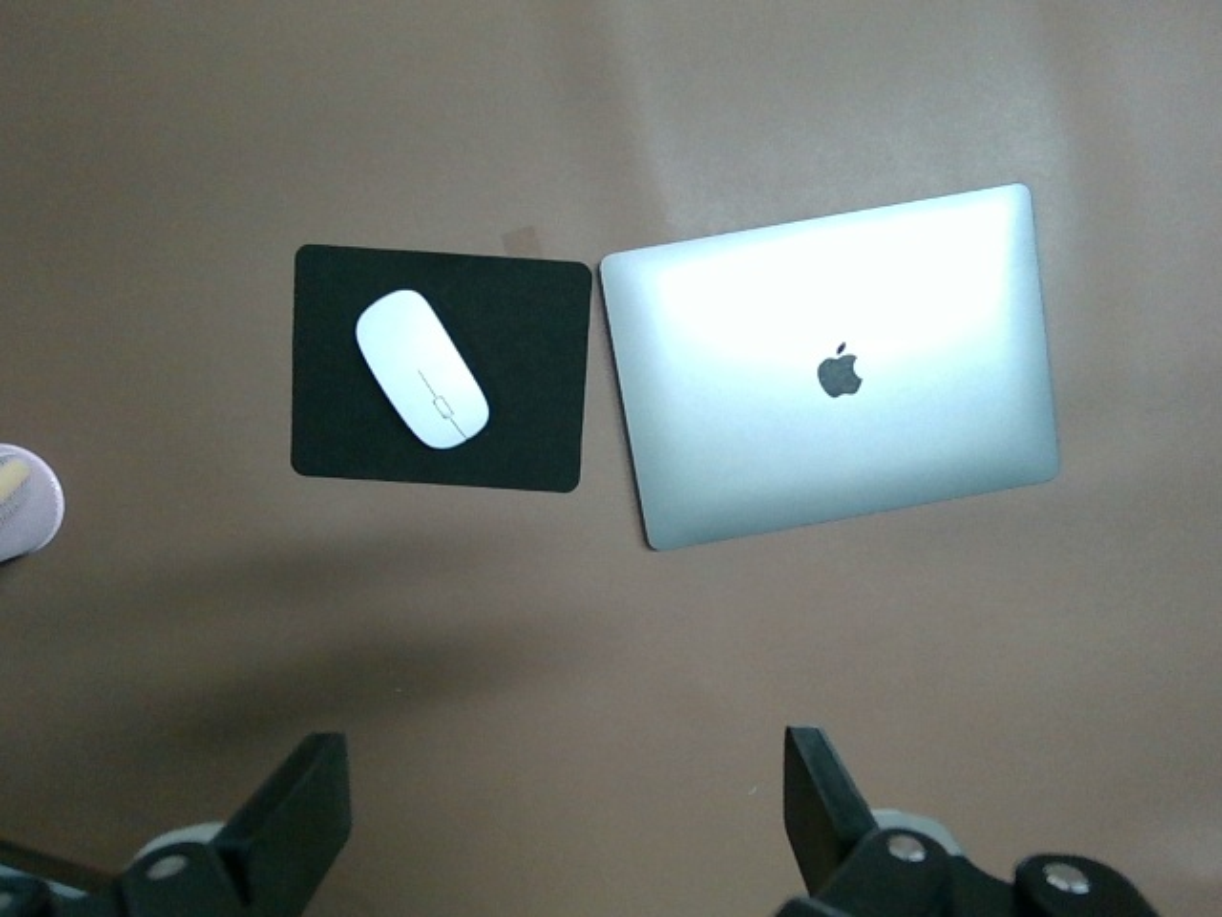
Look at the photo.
**Question:** Check the length of the laptop. Measure in inches. Digits only.
**Answer:** 11.9

**Question:** Would you say the laptop is wider than 15 in? Return a boolean.
**Answer:** False

**Question:** Depth to the laptop, please. Measure in inches. Digits only.
**Answer:** 20.4

